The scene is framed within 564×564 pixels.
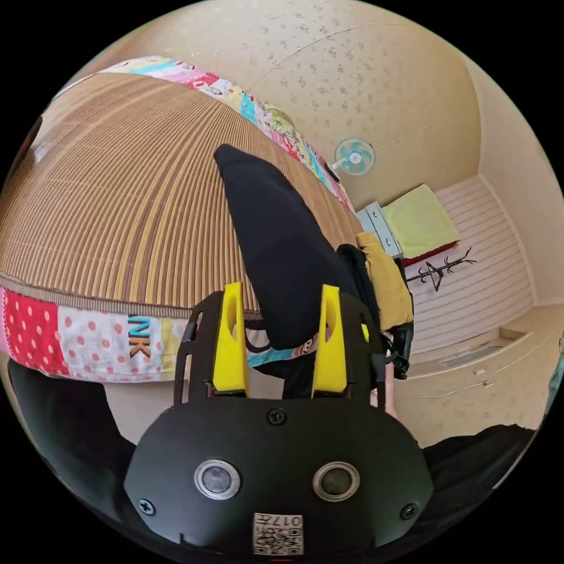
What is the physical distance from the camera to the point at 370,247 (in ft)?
2.00

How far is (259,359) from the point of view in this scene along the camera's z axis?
0.958 ft
